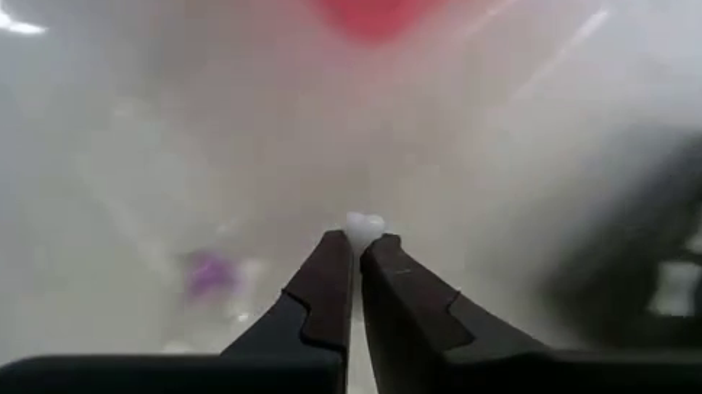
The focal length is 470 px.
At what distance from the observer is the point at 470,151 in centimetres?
22.8

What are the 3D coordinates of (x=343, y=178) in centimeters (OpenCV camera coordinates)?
(-0.4, -0.9, 21.9)

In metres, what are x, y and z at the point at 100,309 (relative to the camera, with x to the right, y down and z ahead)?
(-0.110, 0.049, 0.201)

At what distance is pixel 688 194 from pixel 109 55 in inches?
11.12

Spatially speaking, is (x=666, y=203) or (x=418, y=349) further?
(x=666, y=203)

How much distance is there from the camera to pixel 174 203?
0.209 metres

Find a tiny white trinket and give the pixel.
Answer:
(363,228)

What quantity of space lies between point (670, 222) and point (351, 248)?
0.663 feet

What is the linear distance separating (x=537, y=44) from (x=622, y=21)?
48 millimetres

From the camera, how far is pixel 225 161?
21.3 centimetres

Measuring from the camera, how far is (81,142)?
0.206 meters

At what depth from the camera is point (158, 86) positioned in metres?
0.212

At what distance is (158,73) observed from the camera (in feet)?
0.697

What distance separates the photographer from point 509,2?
0.236m

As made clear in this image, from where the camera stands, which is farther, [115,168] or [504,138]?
[504,138]

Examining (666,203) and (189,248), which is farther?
(666,203)

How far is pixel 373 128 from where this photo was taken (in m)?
0.223

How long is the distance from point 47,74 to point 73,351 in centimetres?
12.6
